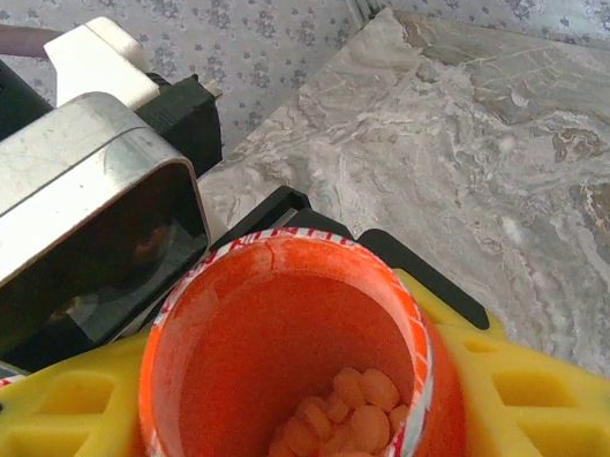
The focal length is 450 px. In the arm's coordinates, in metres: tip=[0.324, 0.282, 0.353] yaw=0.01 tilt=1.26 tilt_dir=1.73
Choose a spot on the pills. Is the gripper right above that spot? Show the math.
Pills: pixel (346, 418)
Where the gripper would land: (305, 351)
Error right in the picture ≈ 0.000 m
Error up in the picture ≈ -0.007 m
Picture right, in the arm's axes = (cos(yaw), sin(yaw)) = (cos(0.01), sin(0.01)) = (1.000, 0.010)
Picture up, in the arm's axes = (-sin(yaw), cos(yaw)) = (-0.010, 1.000)
Move = error right × picture right + error up × picture up = 0.000 × (1.000, 0.010) + (-0.007) × (-0.010, 1.000) = (0.000, -0.007) m
Goal = tip + move = (0.324, 0.282) + (0.000, -0.007) = (0.324, 0.275) m
Length of the move = √(0.000² + (-0.007)²) = 0.007 m
Lined up (within 0.02 m)? 0.007 < 0.02, so yes
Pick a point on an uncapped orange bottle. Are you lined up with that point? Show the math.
Uncapped orange bottle: pixel (275, 364)
Where the gripper would land: (305, 351)
Error right in the picture ≈ -0.009 m
Error up in the picture ≈ 0.001 m
Picture right, in the arm's axes = (cos(yaw), sin(yaw)) = (cos(0.01), sin(0.01)) = (1.000, 0.010)
Picture up, in the arm's axes = (-sin(yaw), cos(yaw)) = (-0.010, 1.000)
Move = error right × picture right + error up × picture up = -0.009 × (1.000, 0.010) + 0.001 × (-0.010, 1.000) = (-0.009, 0.001) m
Goal = tip + move = (0.324, 0.282) + (-0.009, 0.001) = (0.315, 0.283) m
Length of the move = √((-0.009)² + 0.001²) = 0.009 m
Lined up (within 0.02 m)? 0.009 < 0.02, so yes
